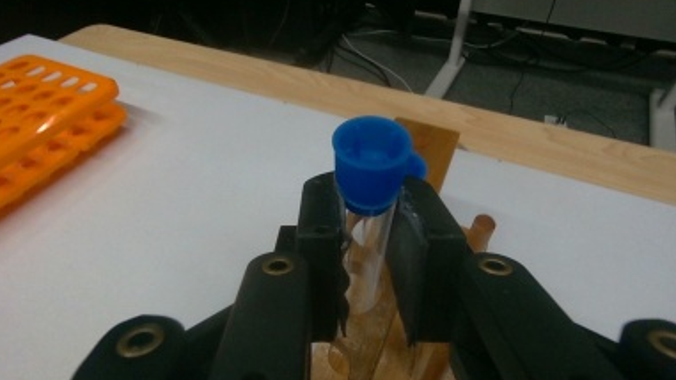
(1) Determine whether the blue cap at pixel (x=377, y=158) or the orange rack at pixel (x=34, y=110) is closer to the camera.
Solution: The blue cap.
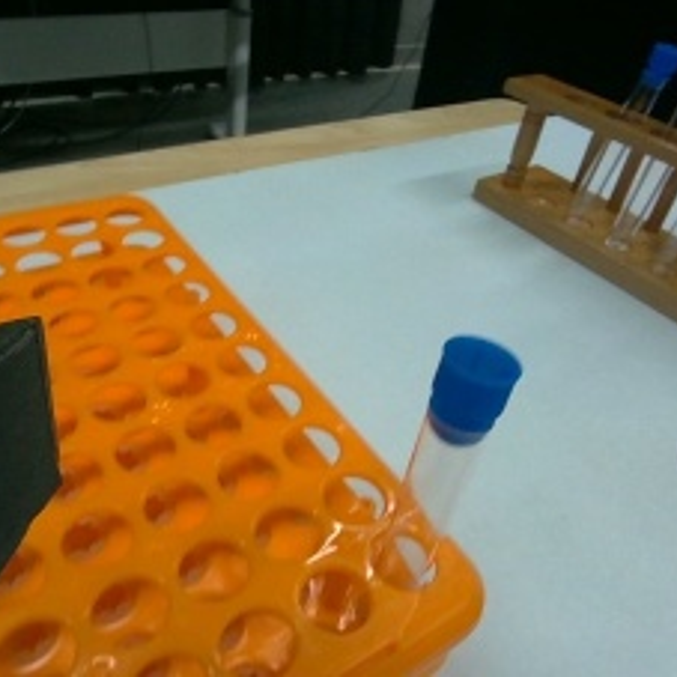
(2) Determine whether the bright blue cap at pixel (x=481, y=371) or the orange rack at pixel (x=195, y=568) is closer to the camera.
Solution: The bright blue cap.
